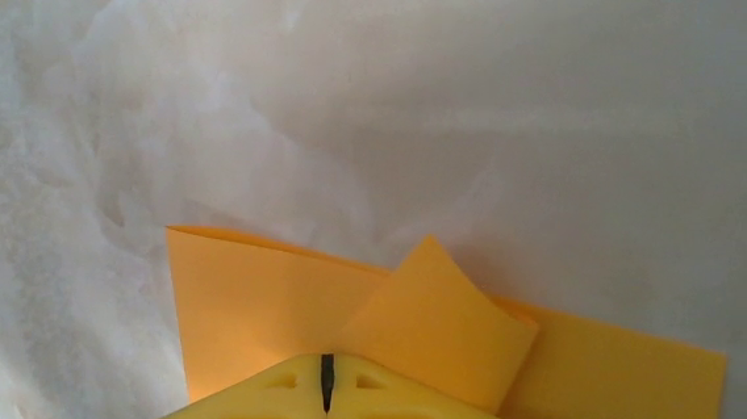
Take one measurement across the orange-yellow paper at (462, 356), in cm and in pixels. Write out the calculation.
Actual size: about 10.0 cm
Edge pixels: (174, 286), (716, 418)
Apparent size = sqrt((716 - 174)^2 + (418 - 286)^2) = 558 px
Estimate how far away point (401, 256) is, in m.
0.082
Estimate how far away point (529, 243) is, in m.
0.069
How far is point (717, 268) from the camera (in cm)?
5.6
